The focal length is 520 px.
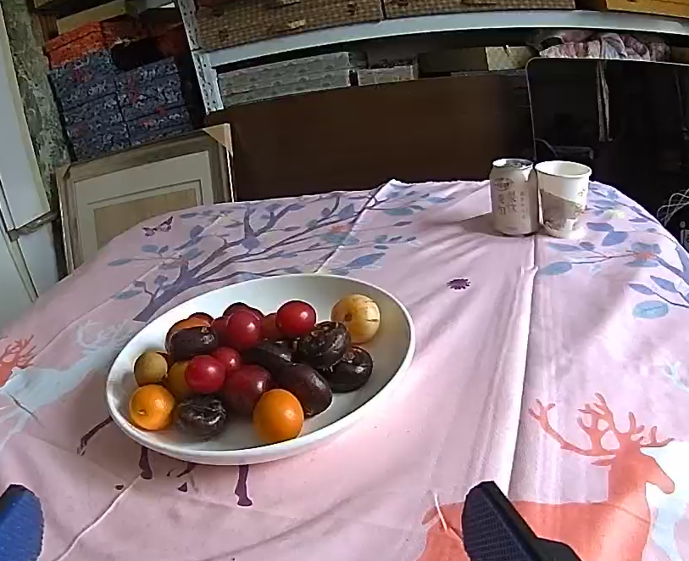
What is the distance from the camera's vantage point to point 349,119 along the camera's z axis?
1.430 meters

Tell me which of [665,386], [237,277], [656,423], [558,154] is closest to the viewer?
[656,423]

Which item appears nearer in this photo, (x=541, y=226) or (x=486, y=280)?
(x=486, y=280)

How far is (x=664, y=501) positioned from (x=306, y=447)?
0.774 feet

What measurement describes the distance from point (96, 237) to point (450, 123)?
1166 millimetres

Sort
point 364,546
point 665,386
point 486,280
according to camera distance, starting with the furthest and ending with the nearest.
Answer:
point 486,280
point 665,386
point 364,546

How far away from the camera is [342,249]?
69.1 cm

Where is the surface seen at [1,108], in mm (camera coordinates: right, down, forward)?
(-1099, -615, 1398)

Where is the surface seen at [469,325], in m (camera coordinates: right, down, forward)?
(0.116, 0.039, 0.473)

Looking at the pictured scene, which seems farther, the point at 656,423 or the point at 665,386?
the point at 665,386

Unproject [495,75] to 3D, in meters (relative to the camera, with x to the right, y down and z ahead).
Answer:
(0.418, -0.551, 1.292)

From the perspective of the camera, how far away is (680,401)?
12.96 inches

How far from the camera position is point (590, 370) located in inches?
15.02

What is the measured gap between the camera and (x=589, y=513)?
261mm

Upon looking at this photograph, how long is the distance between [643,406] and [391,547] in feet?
0.713

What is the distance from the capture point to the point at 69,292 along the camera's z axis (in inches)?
26.40

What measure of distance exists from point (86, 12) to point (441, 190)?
148.2 centimetres

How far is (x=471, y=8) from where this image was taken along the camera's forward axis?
125.7cm

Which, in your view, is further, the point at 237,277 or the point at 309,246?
the point at 309,246

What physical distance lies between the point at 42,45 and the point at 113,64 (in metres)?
0.325

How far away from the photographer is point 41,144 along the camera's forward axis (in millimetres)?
1590

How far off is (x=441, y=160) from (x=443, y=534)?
1243mm

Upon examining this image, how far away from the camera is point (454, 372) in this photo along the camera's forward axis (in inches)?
16.24
